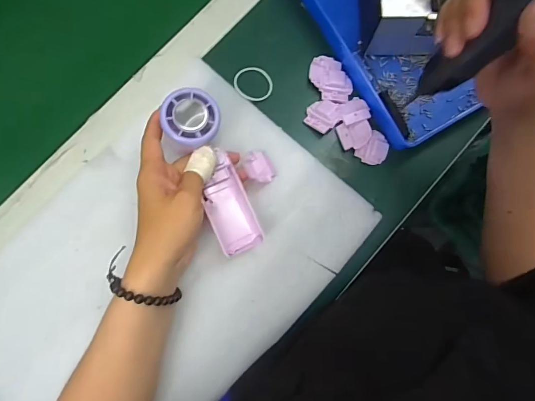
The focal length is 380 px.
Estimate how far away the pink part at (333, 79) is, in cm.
43.8
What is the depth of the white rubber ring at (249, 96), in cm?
43.6
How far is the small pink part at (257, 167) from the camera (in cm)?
41.0
